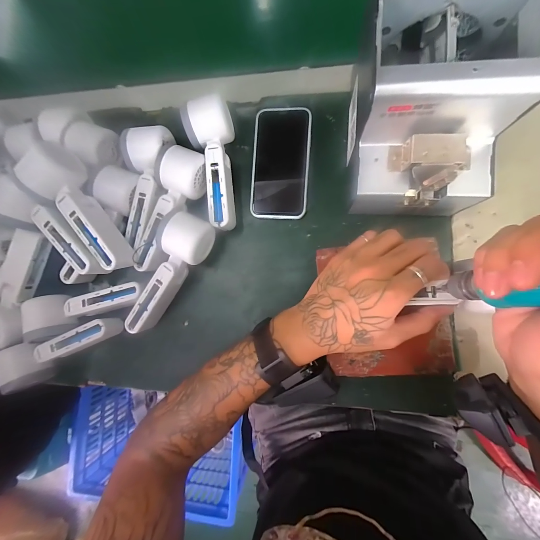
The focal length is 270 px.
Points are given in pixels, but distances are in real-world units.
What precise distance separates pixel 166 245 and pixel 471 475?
1.28 meters

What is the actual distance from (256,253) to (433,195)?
0.691ft

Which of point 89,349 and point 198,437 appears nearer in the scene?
point 198,437

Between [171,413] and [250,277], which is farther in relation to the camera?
[250,277]

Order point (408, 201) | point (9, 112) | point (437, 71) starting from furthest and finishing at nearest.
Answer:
point (9, 112) > point (408, 201) > point (437, 71)

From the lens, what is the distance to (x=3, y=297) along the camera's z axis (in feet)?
1.16

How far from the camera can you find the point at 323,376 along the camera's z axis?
27.3 centimetres

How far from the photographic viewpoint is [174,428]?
281 millimetres

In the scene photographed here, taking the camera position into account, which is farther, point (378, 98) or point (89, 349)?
point (89, 349)

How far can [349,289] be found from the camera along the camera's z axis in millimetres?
240

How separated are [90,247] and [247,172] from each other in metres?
0.21

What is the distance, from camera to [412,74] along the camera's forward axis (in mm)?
202

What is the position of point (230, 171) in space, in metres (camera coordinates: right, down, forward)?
(-0.054, -0.134, 0.365)

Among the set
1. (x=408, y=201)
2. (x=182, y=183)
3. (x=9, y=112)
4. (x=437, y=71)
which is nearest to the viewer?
(x=437, y=71)

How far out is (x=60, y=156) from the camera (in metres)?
0.31

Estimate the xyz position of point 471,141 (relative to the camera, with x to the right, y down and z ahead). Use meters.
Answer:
(0.189, -0.121, 0.251)

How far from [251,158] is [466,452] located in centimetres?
123.9

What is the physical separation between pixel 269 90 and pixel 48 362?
1.563ft

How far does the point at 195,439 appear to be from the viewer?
0.28m

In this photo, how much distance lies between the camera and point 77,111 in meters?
0.36

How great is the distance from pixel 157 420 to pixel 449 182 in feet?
1.25

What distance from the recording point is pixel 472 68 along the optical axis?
195 mm

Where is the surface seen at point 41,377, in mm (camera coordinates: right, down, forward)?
(-312, 146, 364)
